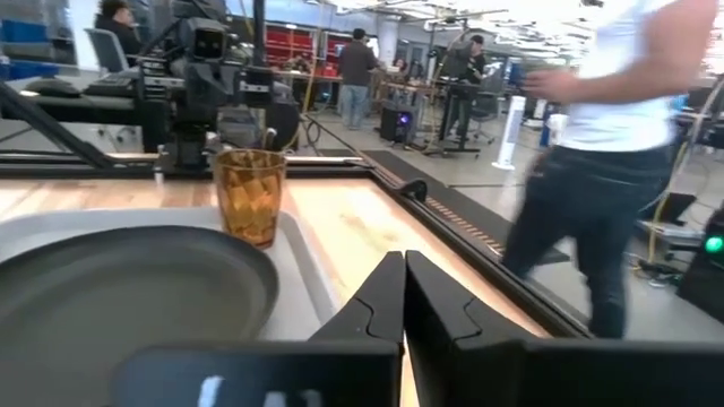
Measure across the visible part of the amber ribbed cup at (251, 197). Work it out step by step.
Physical size ≈ 7.7 cm
Endpoints: (217, 192), (281, 202)
Size in pixels = √((281 - 217)² + (202 - 192)²) = 65 px
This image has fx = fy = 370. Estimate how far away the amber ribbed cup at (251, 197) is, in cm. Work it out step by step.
Depth = focal length × physical size / size in pixels = 370 × 7.7 / 65 = 43.8 cm
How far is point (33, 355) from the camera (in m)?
0.262
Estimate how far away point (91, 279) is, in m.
0.352
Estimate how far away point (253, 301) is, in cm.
34.2
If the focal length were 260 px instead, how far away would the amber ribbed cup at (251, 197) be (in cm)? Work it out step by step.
Depth = focal length × physical size / size in pixels = 260 × 7.7 / 65 = 30.8 cm
